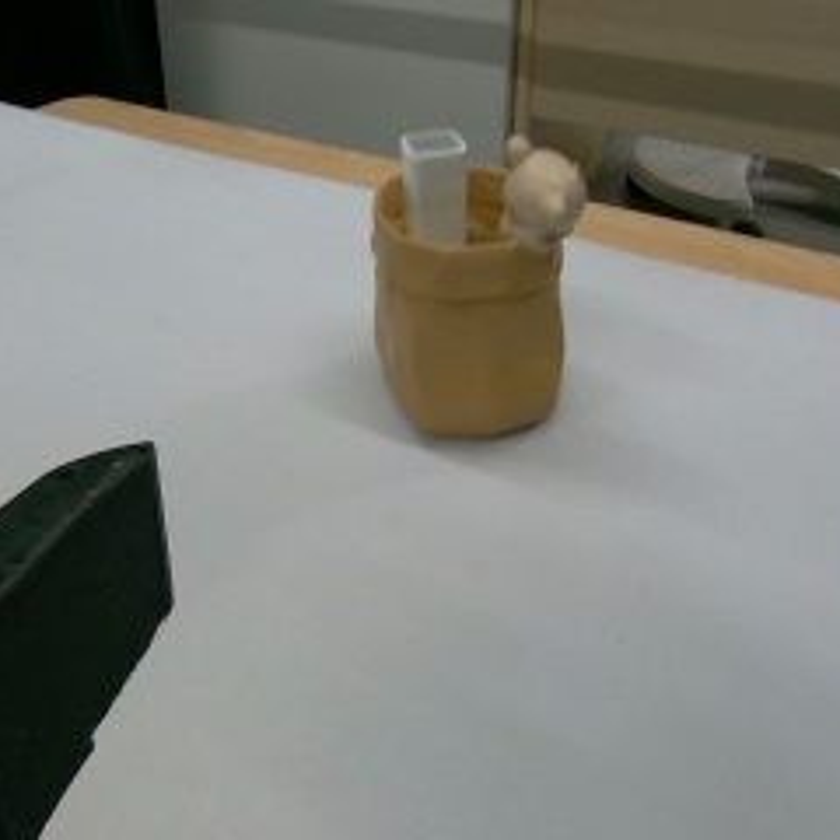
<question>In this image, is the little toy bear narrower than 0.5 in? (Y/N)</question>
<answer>N</answer>
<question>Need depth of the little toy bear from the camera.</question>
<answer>9.3 in</answer>
